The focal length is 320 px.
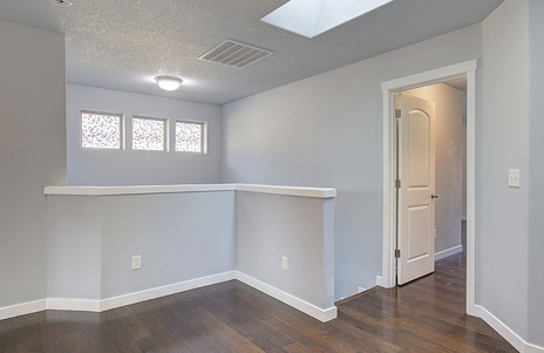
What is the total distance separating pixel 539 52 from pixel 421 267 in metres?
2.51

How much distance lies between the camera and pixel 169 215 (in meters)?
3.32

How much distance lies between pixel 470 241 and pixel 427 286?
944 mm

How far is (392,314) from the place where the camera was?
2.71 metres

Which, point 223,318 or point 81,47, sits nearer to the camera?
point 223,318

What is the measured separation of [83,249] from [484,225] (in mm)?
3517

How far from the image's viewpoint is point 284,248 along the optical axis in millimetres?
3036

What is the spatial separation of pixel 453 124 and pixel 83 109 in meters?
5.48

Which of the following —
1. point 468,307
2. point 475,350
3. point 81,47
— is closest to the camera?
point 475,350

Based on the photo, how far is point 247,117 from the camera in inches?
218

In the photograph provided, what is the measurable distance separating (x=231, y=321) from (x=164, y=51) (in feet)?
9.00

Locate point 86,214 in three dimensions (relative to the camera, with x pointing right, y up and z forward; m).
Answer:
(-1.67, -0.34, 3.00)

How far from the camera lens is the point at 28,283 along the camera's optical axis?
9.70ft

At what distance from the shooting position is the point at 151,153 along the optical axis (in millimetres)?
5519

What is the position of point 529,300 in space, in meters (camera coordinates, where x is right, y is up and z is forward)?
(1.74, -0.84, 2.03)

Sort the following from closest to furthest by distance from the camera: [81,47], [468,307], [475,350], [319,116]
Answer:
[475,350] → [468,307] → [81,47] → [319,116]

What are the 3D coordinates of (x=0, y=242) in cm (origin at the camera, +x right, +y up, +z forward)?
(-227, -55, 284)

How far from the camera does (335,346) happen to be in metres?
2.23

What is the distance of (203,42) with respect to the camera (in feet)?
10.4

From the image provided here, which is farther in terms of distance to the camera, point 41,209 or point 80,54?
point 80,54

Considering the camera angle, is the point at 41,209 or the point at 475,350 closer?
the point at 475,350

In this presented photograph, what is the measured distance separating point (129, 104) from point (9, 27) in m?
2.38

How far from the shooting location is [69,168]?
486 cm
